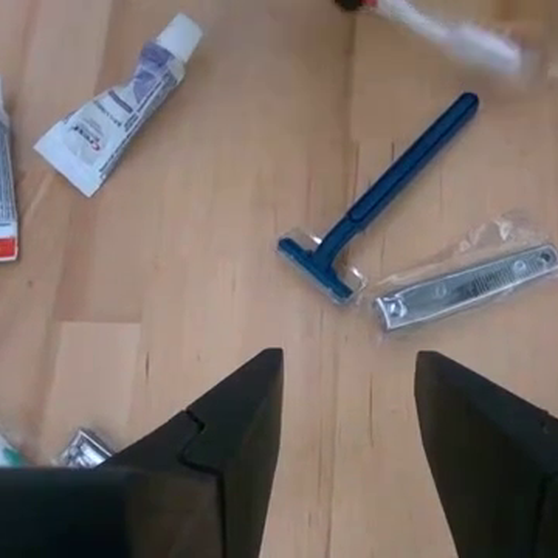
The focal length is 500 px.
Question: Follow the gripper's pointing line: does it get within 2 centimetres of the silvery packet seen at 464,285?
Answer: no

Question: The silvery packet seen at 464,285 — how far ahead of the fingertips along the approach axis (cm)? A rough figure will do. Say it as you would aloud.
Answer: ten centimetres

